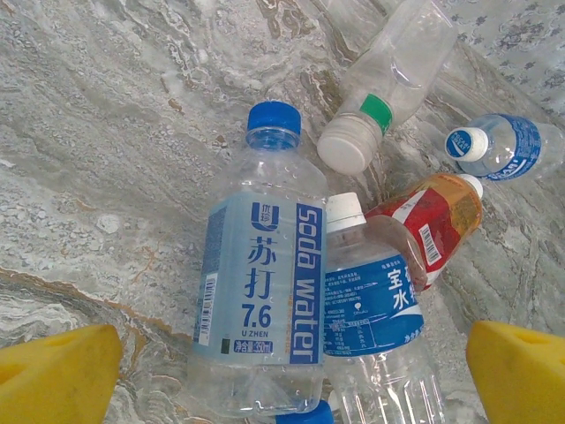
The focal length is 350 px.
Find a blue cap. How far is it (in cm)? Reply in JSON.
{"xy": [267, 114], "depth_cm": 19.7}
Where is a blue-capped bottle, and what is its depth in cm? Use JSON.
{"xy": [258, 346], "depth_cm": 14.6}
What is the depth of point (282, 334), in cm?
15.2
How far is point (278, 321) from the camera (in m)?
0.15
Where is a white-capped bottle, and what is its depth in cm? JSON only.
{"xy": [499, 147], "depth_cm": 31.0}
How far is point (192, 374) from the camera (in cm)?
16.3
